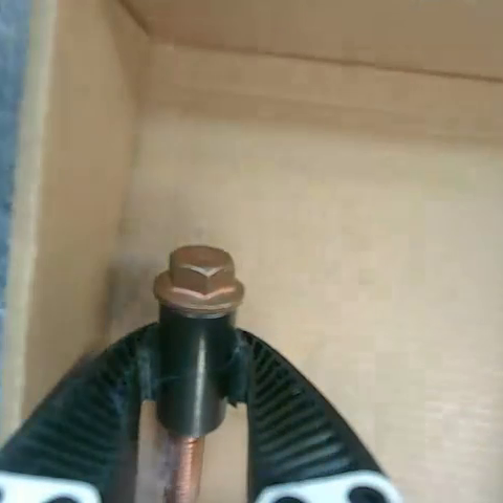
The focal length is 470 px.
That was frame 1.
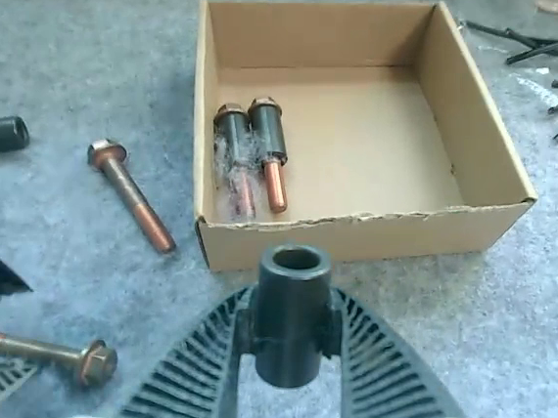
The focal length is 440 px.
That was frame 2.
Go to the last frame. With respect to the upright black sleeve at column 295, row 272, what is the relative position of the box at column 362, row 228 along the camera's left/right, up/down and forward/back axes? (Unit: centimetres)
2.6 centimeters right, then 0.8 centimeters up, then 8.9 centimeters forward
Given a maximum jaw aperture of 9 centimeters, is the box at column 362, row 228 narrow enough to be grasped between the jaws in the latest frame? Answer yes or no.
no
